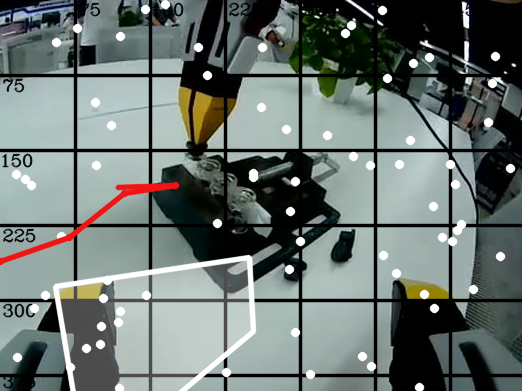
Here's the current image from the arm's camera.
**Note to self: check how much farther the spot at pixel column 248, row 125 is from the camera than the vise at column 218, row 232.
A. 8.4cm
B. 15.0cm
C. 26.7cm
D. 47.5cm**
C. 26.7cm

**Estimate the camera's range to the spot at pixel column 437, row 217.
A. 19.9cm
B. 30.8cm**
B. 30.8cm

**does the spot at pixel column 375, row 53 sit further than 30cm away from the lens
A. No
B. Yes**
B. Yes

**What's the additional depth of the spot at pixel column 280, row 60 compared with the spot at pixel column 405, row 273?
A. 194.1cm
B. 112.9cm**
B. 112.9cm

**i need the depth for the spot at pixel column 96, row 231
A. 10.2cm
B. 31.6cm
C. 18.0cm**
C. 18.0cm

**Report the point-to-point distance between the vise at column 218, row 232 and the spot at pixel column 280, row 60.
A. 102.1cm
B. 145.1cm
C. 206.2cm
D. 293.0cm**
B. 145.1cm

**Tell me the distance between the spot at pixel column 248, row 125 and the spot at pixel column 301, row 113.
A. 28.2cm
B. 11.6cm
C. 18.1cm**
C. 18.1cm

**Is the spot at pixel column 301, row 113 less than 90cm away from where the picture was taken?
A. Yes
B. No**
A. Yes

